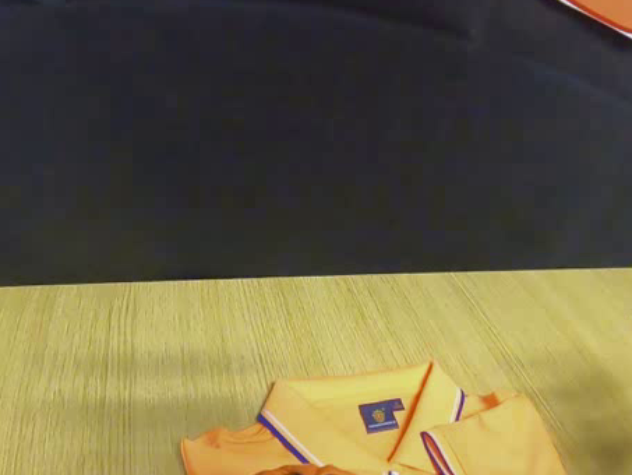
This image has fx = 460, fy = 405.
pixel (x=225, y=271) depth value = 483 mm
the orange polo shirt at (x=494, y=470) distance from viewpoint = 298 mm
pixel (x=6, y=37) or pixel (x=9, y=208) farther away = pixel (x=9, y=208)
